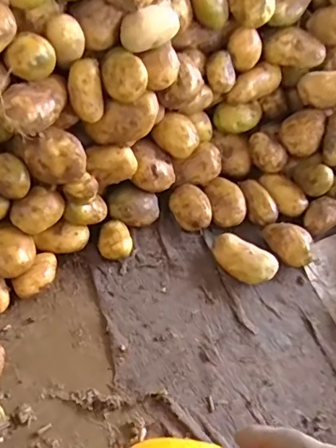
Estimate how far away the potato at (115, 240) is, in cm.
77.6
